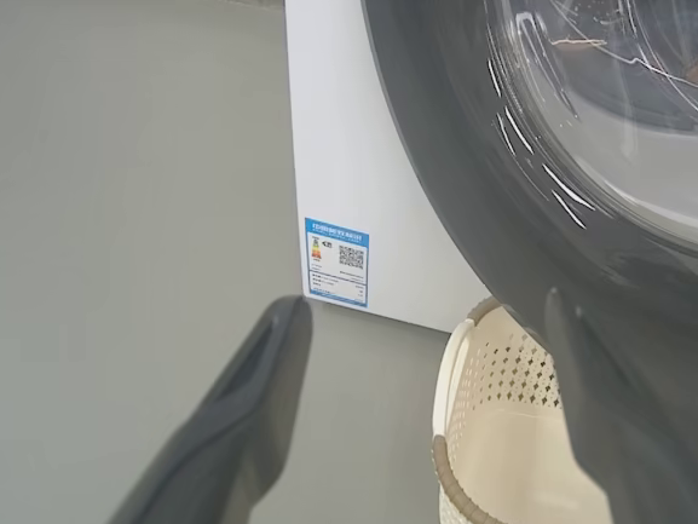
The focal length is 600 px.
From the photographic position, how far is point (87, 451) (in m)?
0.548

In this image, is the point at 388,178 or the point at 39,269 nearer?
the point at 388,178

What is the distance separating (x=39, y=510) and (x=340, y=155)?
360 mm

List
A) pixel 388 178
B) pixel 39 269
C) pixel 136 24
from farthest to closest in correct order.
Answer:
pixel 136 24 → pixel 39 269 → pixel 388 178

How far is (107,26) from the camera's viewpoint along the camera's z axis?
991mm

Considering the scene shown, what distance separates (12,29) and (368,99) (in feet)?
2.713

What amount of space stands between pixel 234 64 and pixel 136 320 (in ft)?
1.504

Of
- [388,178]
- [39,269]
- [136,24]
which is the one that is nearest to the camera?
[388,178]

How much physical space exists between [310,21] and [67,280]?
16.88 inches

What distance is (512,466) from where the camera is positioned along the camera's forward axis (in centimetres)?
52.9

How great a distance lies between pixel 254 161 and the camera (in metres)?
0.807

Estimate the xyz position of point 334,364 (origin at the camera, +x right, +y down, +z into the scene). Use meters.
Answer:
(-0.013, 0.101, 0.607)

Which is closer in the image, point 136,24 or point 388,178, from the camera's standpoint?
point 388,178

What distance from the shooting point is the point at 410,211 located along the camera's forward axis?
51.3cm

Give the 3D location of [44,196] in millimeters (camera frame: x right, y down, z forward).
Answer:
(-367, -81, 776)

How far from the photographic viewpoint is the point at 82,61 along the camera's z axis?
0.949 m

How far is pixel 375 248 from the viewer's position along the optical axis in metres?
0.560

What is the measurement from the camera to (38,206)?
0.765 m

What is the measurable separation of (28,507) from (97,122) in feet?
1.709

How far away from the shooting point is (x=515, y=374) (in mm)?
551

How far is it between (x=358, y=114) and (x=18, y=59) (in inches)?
28.99

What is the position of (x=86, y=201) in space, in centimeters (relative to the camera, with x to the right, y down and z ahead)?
(-31.6, -7.5, 77.4)
